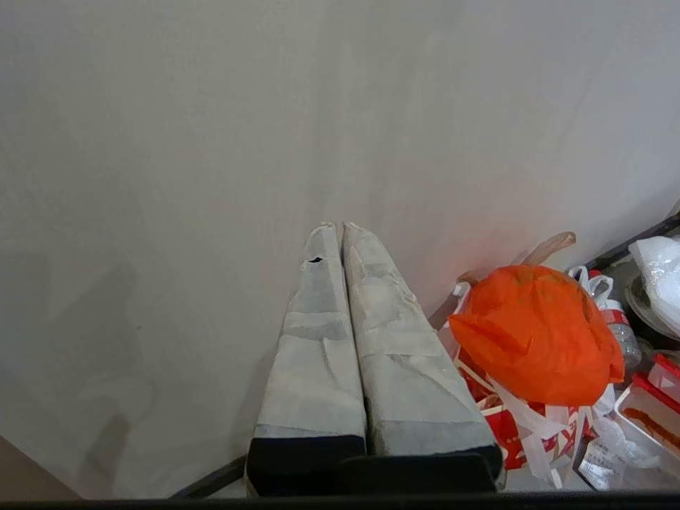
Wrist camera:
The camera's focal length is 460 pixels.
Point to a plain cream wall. (x=127, y=142)
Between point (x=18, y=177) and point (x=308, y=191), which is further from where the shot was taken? point (x=308, y=191)
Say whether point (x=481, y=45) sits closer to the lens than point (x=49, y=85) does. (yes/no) no
